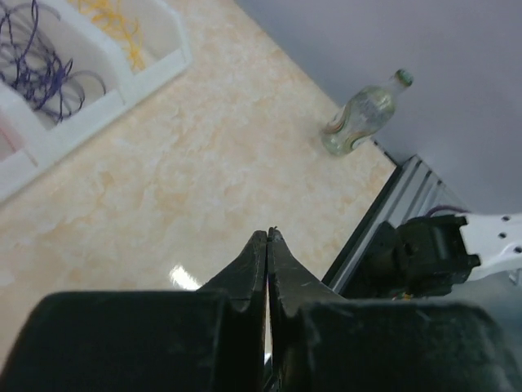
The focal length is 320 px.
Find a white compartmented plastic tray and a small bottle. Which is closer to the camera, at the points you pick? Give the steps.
White compartmented plastic tray: pixel (33, 143), depth: about 29.7 cm
Small bottle: pixel (369, 110), depth: about 46.6 cm
Compare the depths: 29.7 < 46.6
Closer: white compartmented plastic tray
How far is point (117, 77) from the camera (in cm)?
36.0
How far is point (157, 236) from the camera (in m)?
0.36
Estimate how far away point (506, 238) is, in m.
0.33
